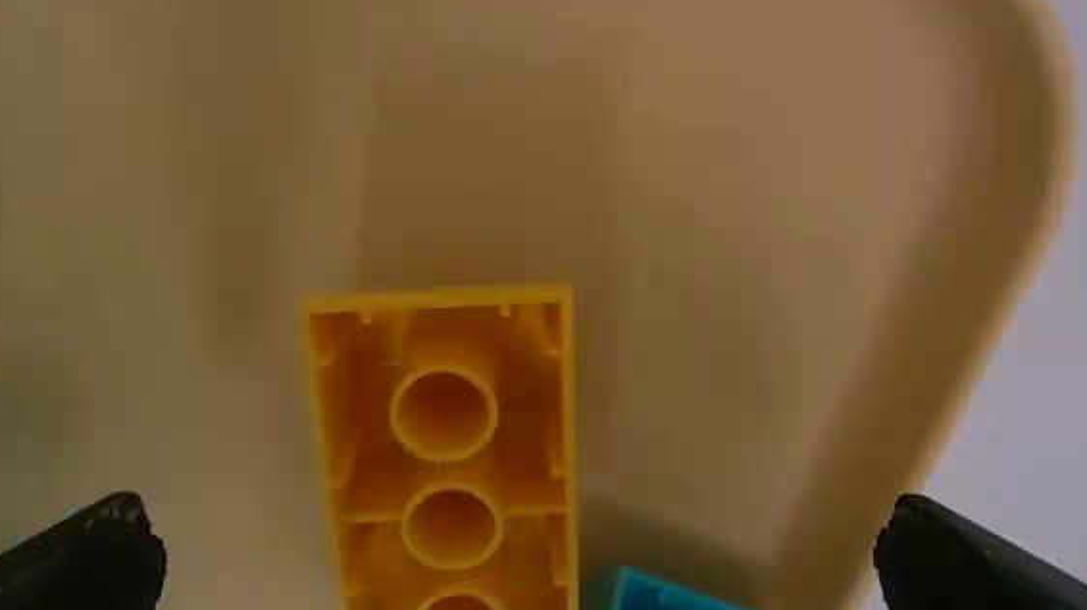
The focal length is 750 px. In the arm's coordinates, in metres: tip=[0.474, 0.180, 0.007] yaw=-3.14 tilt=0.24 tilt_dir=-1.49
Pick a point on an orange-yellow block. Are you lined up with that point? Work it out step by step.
Orange-yellow block: pixel (456, 455)
Where the gripper would land: (515, 523)
Error right in the picture ~ -0.007 m
Error up in the picture ~ 0.011 m
Picture right, in the arm's axes = (cos(yaw), sin(yaw)) = (cos(-3.14), sin(-3.14)) = (-1.000, -0.002)
Picture up, in the arm's axes = (-sin(yaw), cos(yaw)) = (0.002, -1.000)
Move = error right * picture right + error up * picture up = -0.007 * (-1.000, -0.002) + 0.011 * (0.002, -1.000) = (0.007, -0.011) m
Target = tip + move = (0.474, 0.180) + (0.007, -0.011) = (0.481, 0.169) m
Distance to move = sqrt(0.007**2 + (-0.011)**2) = 0.013 m
Lined up (within 0.02 m)? 0.013 < 0.02, so yes
